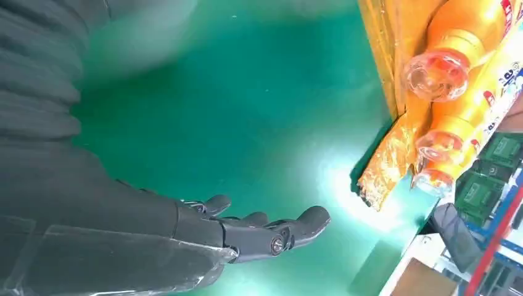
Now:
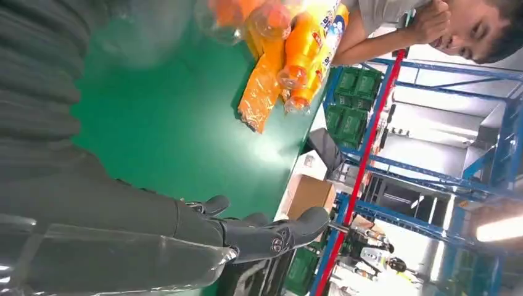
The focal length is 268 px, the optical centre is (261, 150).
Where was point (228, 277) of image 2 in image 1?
out of view
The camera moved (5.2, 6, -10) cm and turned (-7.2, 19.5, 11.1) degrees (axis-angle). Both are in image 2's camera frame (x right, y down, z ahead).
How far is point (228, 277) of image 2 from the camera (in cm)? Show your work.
Match in image 1: out of view, so can't triangulate
Depth by eye ≈ 65.7 cm
